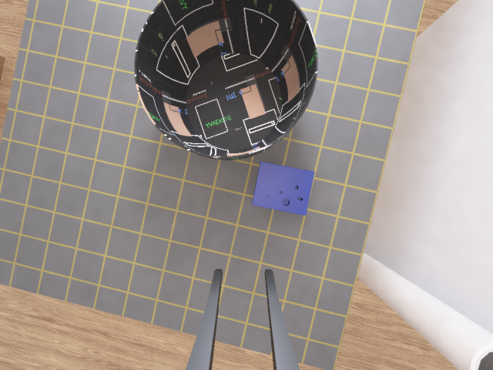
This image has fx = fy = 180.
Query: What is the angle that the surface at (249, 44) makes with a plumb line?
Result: roughly 28°
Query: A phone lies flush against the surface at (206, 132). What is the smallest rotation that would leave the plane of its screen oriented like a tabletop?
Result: roughly 0°
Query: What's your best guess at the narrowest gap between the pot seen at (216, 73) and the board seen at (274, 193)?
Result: roughly 0.020 metres
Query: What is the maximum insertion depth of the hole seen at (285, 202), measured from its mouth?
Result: roughly 0.009 metres
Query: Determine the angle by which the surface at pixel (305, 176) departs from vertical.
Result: roughly 90°
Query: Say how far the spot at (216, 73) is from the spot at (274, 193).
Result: roughly 0.239 metres
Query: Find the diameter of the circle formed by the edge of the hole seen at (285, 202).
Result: roughly 0.013 metres
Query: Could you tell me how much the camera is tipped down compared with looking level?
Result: roughly 88°
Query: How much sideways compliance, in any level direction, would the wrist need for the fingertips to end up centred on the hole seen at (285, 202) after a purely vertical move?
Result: roughly 0.067 metres
